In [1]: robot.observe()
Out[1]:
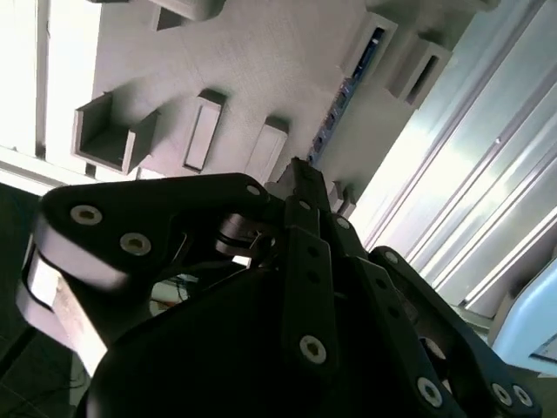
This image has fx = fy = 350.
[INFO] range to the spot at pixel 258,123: 24.0 cm
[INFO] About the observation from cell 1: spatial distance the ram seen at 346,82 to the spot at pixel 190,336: 18.9 cm
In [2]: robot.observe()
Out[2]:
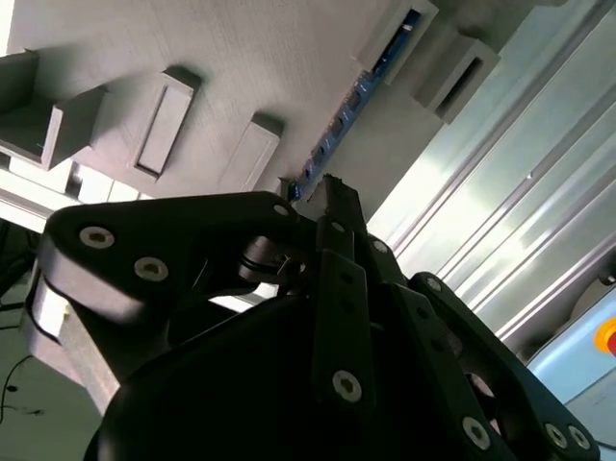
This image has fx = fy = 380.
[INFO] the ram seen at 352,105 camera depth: 18.2 cm
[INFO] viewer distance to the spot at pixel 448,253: 25.4 cm
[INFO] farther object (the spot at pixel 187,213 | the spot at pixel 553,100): the spot at pixel 553,100
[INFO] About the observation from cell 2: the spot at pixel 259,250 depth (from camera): 11.3 cm
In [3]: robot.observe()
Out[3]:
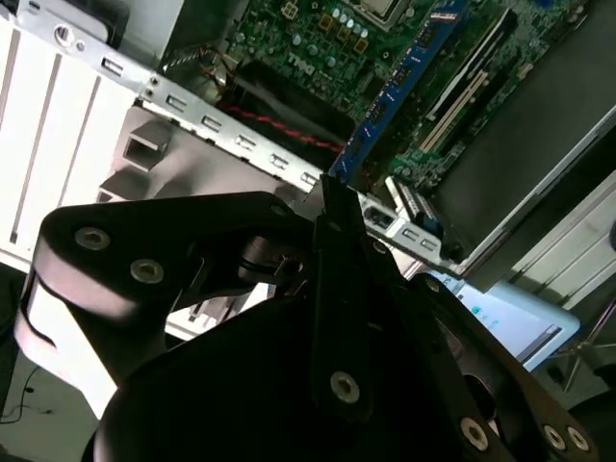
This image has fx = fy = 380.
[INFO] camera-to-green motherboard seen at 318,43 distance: 33.7 cm
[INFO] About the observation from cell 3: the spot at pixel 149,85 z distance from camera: 20.9 cm
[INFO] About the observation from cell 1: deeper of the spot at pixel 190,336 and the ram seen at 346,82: the ram seen at 346,82
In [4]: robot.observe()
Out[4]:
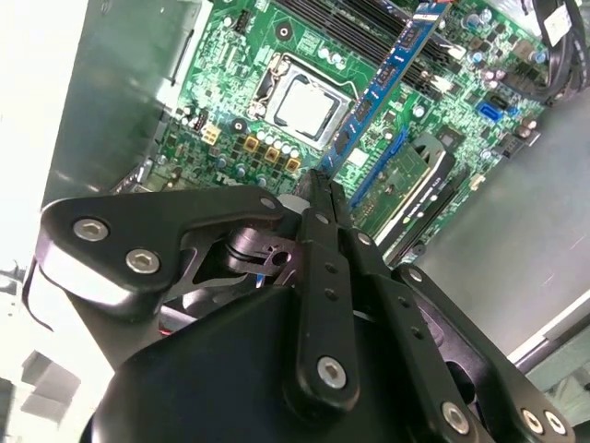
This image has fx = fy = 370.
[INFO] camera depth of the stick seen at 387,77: 16.6 cm
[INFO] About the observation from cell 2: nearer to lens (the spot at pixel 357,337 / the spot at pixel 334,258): the spot at pixel 357,337
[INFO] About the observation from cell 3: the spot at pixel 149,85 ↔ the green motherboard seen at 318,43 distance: 18.1 cm
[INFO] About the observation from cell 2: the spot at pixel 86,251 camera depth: 7.3 cm
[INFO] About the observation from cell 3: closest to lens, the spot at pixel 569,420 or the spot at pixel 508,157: the spot at pixel 569,420
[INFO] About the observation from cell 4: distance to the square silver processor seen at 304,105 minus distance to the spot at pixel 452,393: 19.6 cm
